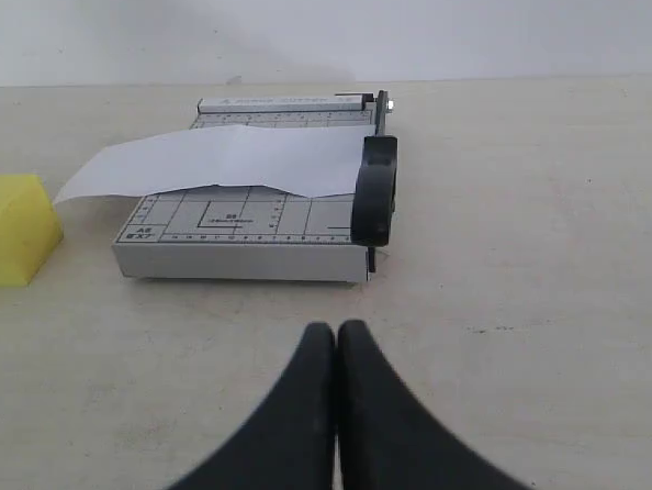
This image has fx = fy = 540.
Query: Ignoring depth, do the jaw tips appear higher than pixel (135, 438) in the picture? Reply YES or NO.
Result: YES
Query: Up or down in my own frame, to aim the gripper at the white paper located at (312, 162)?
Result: down
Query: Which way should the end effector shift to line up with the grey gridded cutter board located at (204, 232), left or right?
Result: left
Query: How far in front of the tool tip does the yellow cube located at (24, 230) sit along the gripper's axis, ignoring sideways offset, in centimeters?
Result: 27.1 centimeters
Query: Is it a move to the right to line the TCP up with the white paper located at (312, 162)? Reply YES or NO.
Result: NO
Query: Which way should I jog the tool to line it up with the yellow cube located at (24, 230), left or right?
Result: left
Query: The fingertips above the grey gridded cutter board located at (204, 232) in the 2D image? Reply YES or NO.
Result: NO
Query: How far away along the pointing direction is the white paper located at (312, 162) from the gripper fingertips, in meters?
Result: 0.327 meters
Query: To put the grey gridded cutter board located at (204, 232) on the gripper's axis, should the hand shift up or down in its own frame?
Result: down
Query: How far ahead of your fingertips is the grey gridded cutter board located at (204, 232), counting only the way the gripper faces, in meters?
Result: 0.249 meters
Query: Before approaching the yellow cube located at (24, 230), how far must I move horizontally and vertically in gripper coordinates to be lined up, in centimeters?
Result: left: 22.4 centimeters; down: 7.8 centimeters
